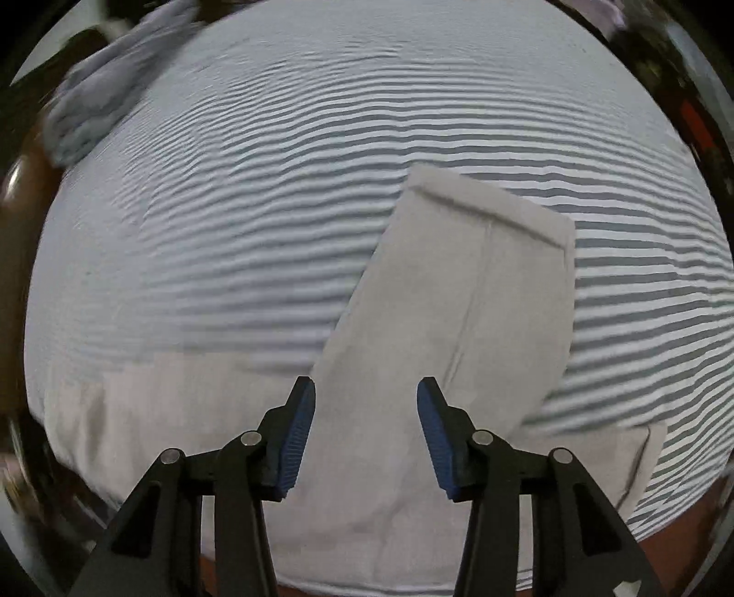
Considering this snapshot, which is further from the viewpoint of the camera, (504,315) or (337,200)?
(337,200)

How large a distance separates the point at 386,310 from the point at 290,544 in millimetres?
248

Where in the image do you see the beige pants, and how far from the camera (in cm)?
(464, 294), 21.3 cm

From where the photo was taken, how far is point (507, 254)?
21.2 centimetres

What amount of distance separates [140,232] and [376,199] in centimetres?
34.8

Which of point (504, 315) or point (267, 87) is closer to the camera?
point (504, 315)

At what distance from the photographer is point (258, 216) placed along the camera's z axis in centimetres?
26.1

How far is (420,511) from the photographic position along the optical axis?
0.19m

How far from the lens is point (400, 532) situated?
0.617 ft

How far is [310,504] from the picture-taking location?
0.20 metres

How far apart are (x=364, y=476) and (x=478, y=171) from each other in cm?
29.0

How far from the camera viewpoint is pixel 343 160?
0.26 m

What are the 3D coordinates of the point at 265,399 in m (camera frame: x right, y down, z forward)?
(-0.085, 0.076, 0.226)

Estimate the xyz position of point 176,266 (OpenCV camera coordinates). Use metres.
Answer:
(-0.219, -0.053, 0.274)

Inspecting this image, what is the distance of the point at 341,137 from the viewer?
26.3 centimetres

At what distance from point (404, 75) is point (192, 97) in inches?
17.32

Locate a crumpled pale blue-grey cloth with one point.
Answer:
[97,105]

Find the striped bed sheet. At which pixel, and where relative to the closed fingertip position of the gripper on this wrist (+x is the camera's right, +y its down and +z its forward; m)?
[275, 239], offset (-0.084, -0.105, 0.122)

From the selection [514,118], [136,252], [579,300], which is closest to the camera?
[579,300]

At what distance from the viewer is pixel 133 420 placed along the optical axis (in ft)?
0.83
